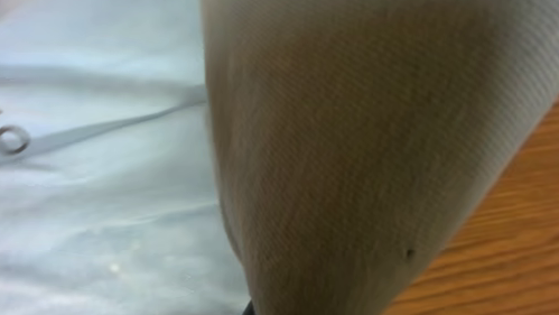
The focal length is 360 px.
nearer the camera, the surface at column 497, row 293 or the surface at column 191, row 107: The surface at column 191, row 107
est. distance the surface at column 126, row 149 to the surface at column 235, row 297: 3.9 inches
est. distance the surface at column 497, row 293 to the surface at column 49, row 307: 9.9 inches
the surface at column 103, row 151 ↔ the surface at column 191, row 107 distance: 1.9 inches
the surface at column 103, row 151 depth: 7.0 inches
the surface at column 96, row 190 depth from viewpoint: 7.2 inches
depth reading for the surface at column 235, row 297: 7.9 inches
